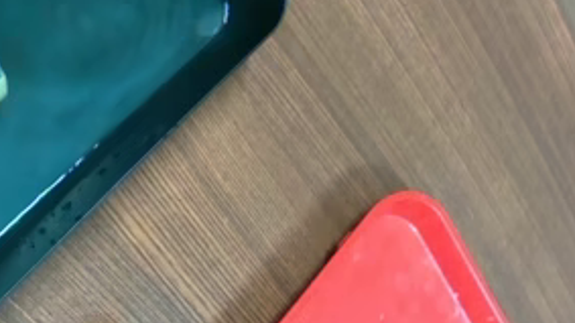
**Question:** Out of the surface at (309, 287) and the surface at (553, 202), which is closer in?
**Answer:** The surface at (309, 287)

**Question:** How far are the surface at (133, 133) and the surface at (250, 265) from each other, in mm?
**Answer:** 99mm

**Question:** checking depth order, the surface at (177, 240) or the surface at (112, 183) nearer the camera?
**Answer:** The surface at (112, 183)

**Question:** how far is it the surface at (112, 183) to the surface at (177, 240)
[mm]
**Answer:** 63mm

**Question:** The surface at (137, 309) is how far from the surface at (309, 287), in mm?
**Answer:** 101mm

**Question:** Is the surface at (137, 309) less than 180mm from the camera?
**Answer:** No

